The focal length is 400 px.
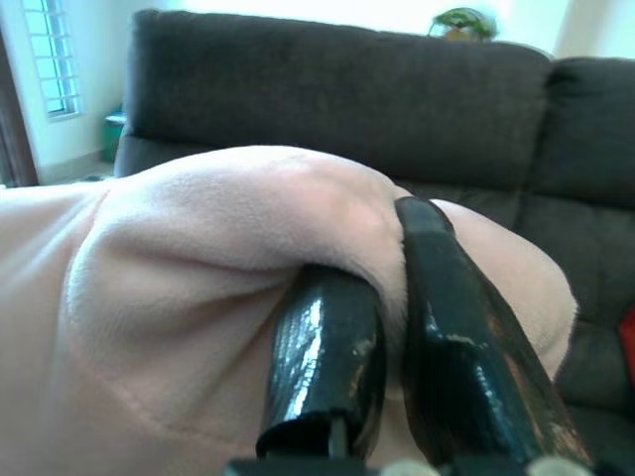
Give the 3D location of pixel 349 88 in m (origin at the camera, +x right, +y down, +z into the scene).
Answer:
(0.048, -0.203, 0.582)

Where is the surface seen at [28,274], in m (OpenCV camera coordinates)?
(-0.070, 0.011, 0.096)

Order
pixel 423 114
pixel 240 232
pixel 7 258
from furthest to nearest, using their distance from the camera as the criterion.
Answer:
pixel 423 114
pixel 7 258
pixel 240 232

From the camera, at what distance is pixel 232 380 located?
0.247ft

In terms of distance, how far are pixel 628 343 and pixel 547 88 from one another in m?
0.40

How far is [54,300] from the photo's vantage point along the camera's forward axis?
3.52 inches

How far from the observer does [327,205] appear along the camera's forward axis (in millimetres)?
67

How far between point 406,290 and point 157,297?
4.4 centimetres

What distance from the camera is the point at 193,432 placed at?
0.251ft

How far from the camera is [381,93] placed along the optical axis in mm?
581

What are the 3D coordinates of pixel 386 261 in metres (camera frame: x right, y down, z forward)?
(0.011, 0.005, 0.063)

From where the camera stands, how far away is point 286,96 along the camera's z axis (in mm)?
592

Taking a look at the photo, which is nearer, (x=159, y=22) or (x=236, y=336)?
(x=236, y=336)

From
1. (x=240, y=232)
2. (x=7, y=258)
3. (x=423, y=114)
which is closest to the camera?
(x=240, y=232)

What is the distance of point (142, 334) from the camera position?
7.5cm

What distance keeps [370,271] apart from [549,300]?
0.156 feet

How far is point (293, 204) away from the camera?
0.07m

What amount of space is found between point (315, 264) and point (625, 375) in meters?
0.73

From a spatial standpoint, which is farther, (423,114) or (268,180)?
(423,114)

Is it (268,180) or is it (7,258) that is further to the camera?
(7,258)

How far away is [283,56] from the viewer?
0.59m
